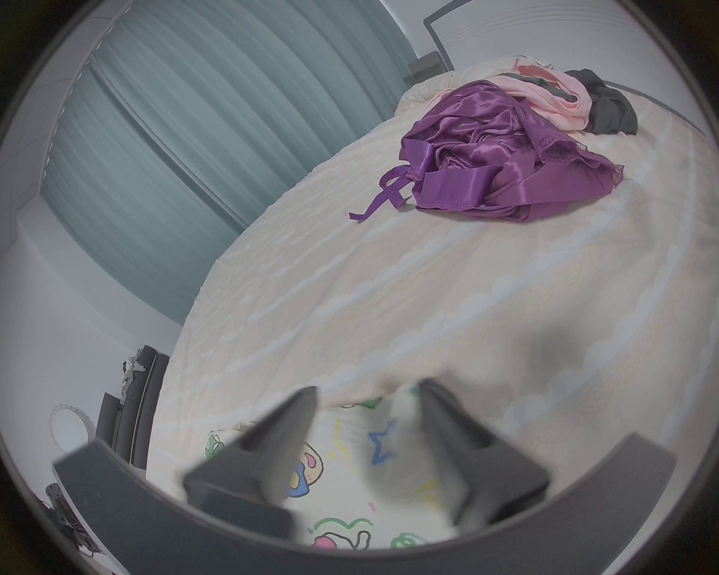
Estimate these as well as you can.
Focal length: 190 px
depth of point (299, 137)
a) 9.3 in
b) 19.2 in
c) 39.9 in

c)

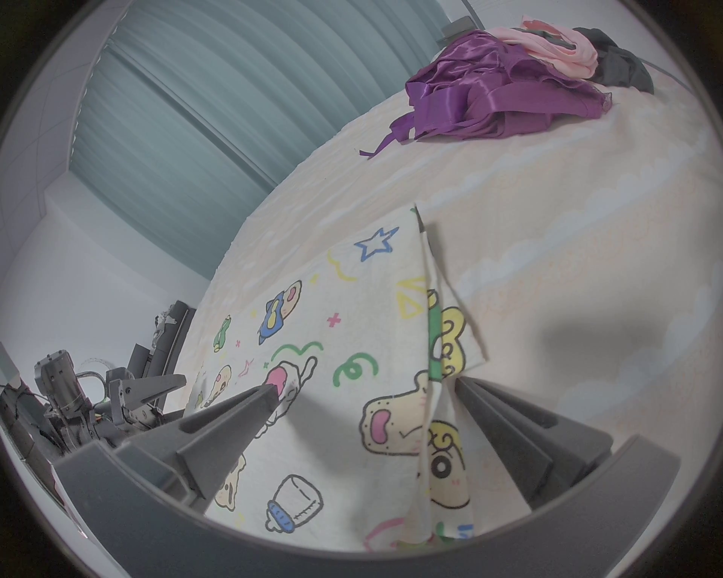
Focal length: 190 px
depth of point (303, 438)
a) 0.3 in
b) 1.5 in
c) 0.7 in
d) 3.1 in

d)

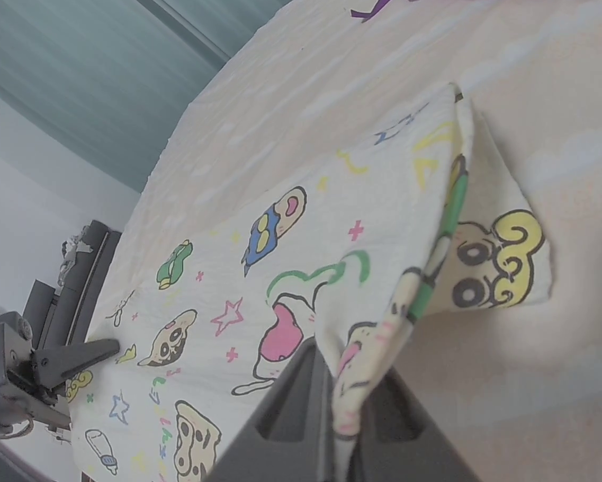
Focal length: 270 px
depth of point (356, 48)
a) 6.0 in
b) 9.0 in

b)

